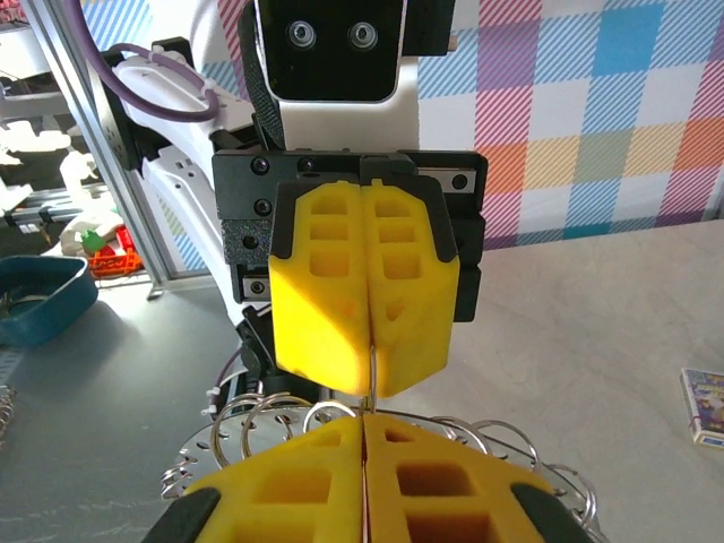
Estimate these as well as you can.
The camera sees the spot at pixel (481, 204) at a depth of seventeen centimetres.
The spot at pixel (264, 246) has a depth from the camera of seventeen centimetres.
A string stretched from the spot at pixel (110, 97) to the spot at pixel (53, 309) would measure forty-one centimetres.
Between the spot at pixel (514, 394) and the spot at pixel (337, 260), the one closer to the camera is the spot at pixel (337, 260).
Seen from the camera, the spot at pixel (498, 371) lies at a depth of fifty-five centimetres.
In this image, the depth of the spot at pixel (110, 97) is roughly forty centimetres.
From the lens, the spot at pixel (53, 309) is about sixty-six centimetres away.
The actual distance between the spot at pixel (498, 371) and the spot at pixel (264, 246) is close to forty-five centimetres.
